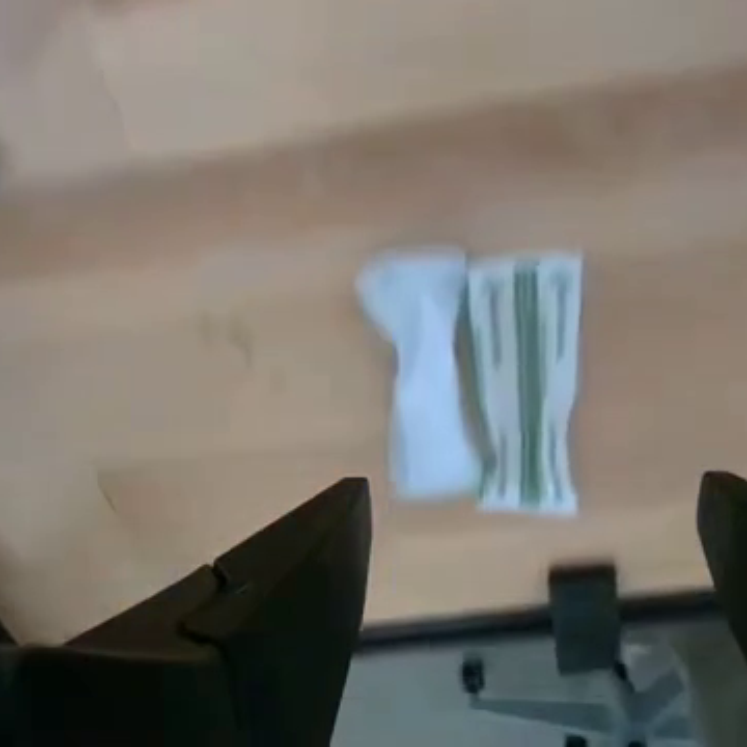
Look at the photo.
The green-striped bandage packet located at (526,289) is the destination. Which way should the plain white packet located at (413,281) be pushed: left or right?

Right.

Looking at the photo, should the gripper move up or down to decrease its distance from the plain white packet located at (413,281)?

Up.

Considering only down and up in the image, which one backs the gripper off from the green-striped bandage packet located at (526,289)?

Down.

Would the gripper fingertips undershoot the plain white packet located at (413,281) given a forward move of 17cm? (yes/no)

No.

